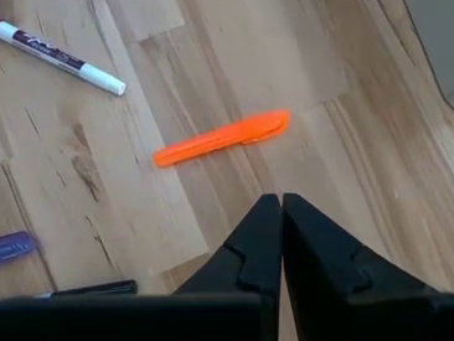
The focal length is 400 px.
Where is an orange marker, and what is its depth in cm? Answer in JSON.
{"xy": [264, 125], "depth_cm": 25.3}
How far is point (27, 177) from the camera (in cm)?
24.4
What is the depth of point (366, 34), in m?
0.280
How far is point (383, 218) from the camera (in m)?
0.253
